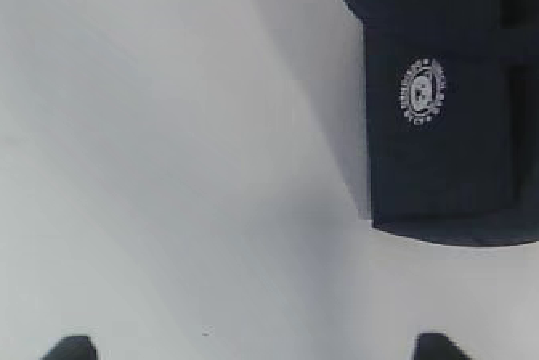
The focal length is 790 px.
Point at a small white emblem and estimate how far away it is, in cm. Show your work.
Position in the image: (424, 84)
Opposite edges: (422, 60), (422, 124)
Size in the image = 124 - 60 = 64 px
Real size ≈ 3.2 cm
Distance = focal length × real size / size in the image = 790 × 3.2 / 64 = 39.5 cm
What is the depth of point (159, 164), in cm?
44.3
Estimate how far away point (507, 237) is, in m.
0.36
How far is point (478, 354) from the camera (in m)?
0.46
